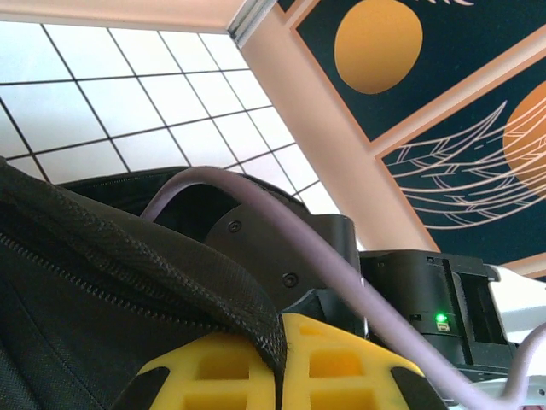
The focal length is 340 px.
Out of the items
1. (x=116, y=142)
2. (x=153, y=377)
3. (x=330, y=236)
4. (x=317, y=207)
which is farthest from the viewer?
(x=317, y=207)

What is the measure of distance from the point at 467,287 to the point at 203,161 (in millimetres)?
458

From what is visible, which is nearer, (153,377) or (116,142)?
(153,377)

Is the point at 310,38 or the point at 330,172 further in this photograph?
the point at 330,172

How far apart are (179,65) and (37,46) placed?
22.9 centimetres

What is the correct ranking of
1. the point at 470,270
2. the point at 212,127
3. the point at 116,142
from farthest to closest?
1. the point at 212,127
2. the point at 116,142
3. the point at 470,270

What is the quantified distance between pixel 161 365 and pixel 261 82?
852mm

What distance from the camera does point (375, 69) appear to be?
68.7cm

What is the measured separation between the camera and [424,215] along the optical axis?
0.729 m

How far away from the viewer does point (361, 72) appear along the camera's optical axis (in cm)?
70.6

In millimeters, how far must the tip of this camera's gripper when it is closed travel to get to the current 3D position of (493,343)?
147

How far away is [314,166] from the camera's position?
807 millimetres

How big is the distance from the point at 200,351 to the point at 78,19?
64.0cm

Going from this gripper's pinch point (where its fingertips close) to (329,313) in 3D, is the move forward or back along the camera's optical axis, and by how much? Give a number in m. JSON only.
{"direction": "forward", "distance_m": 0.044}

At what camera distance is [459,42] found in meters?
0.589

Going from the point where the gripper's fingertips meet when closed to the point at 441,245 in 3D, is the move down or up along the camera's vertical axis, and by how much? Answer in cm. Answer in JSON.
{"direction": "down", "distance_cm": 5.0}

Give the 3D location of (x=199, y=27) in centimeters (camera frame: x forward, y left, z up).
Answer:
(73.0, 15.7, 39.0)

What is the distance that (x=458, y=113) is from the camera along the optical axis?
2.055 ft

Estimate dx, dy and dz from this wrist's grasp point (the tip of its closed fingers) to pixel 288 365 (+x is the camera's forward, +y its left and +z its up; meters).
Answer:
(-0.029, -0.002, 0.004)

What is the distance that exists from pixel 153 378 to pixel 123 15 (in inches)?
27.59

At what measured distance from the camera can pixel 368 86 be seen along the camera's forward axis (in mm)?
707

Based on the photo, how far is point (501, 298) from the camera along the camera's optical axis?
19.3 cm

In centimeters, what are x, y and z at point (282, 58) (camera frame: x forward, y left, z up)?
(80.1, -2.7, 35.3)

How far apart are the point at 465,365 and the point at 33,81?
554mm

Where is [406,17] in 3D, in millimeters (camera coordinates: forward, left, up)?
(623, -252, 353)

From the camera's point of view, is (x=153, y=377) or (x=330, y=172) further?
(x=330, y=172)

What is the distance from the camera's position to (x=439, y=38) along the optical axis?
0.603 metres
